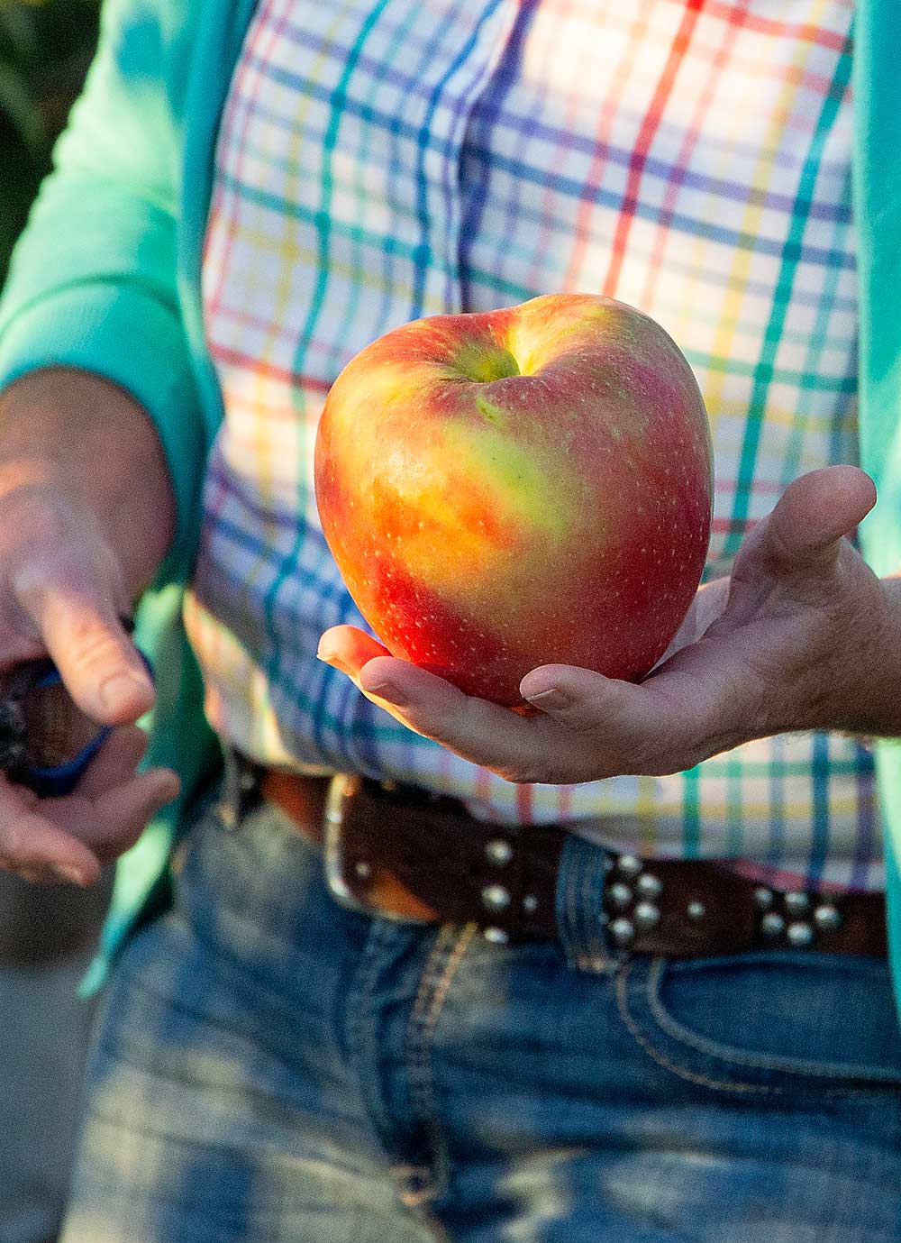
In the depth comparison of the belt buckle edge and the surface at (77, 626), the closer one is the surface at (77, 626).
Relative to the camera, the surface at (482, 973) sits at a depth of 77 centimetres.
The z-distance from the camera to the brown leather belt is 75 centimetres.
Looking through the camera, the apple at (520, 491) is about 59 centimetres away.
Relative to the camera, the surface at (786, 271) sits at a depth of 72 centimetres.
